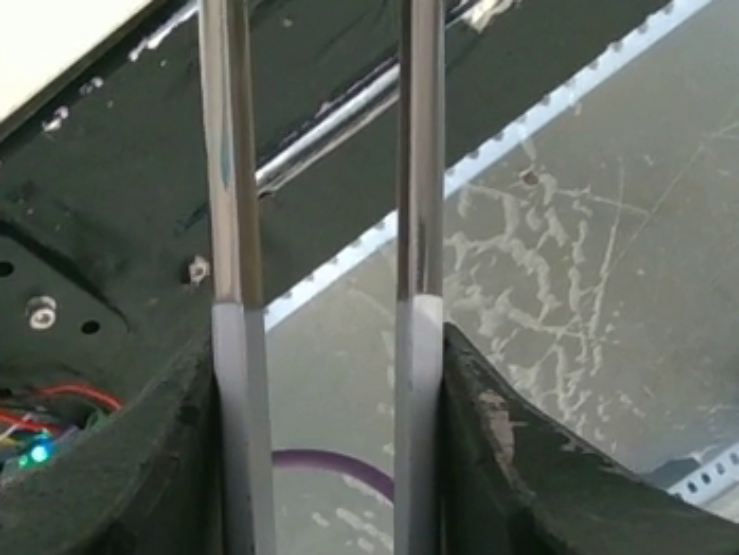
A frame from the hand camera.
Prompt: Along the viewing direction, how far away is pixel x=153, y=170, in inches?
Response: 11.4 inches

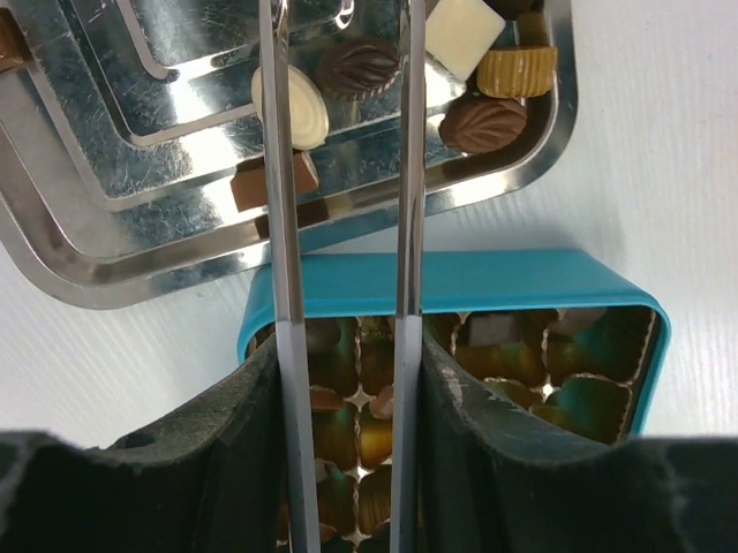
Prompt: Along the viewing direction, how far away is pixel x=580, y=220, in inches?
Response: 10.0 inches

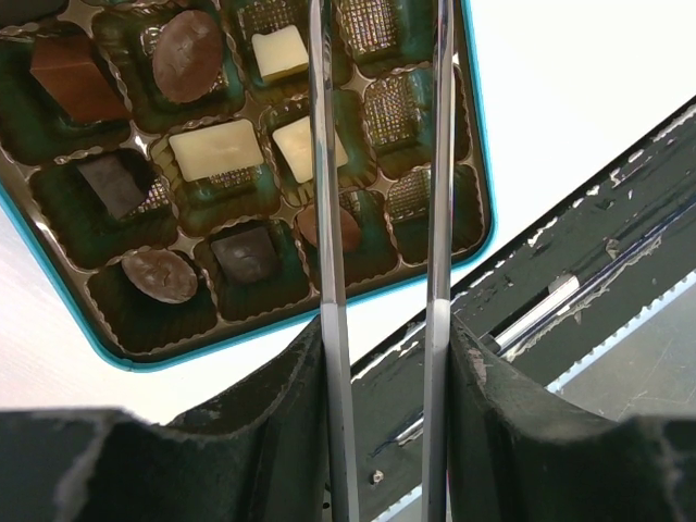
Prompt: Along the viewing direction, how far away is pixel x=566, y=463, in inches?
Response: 1.6 inches

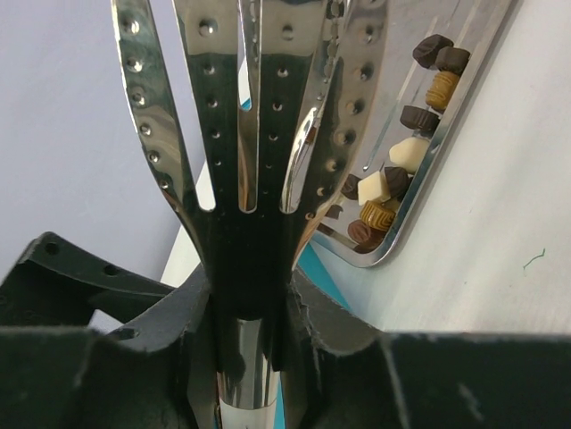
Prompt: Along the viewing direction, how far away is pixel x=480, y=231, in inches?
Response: 11.4 inches

